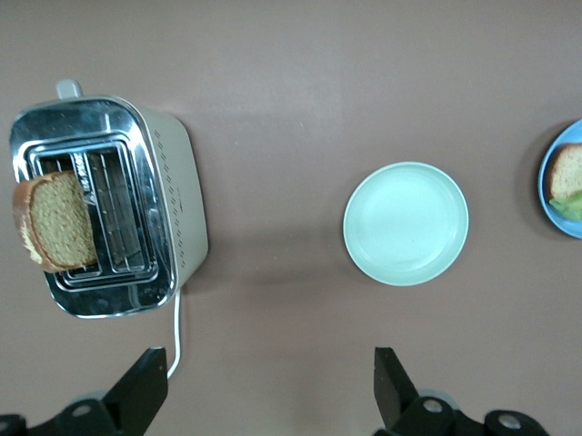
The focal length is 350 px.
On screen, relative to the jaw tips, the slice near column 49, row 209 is higher.
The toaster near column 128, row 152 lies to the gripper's left.
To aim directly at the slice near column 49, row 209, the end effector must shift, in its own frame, up.
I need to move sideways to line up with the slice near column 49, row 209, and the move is 242 millimetres left.
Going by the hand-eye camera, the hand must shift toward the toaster up.
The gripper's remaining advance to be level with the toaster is 221 millimetres.
